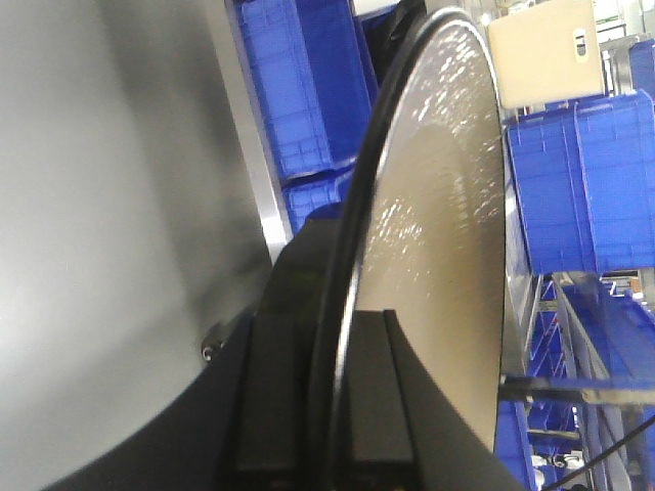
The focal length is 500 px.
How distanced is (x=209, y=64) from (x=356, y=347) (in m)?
1.699

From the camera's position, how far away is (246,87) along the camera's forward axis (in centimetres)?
111.0

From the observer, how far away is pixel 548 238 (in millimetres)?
1305

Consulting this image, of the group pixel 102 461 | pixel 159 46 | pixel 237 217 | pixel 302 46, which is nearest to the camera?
pixel 102 461

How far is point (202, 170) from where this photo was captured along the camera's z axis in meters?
1.563

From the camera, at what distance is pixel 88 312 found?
45.26 inches

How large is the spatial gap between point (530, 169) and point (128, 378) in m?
1.116

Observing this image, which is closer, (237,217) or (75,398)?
(75,398)

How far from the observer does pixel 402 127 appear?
16.3 cm

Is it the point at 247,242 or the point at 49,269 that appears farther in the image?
the point at 247,242

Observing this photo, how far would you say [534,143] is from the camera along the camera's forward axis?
1.250m

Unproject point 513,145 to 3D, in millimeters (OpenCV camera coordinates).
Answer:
(494, -206, 1269)

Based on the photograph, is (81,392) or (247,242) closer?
(81,392)

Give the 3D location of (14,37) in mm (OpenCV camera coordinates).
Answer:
(-641, -407, 1075)

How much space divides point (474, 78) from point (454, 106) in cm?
1.4

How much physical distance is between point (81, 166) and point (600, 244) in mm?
1264

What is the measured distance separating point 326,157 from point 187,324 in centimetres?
65.7

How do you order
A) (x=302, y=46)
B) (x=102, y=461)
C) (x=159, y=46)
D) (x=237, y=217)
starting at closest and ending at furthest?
(x=102, y=461) → (x=302, y=46) → (x=159, y=46) → (x=237, y=217)

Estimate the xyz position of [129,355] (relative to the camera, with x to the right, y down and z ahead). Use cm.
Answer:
(-45.5, 31.1, 123.6)

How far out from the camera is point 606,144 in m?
1.186

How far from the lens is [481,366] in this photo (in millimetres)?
250

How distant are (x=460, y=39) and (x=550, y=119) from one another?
1.205m

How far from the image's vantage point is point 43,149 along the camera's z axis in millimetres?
1100
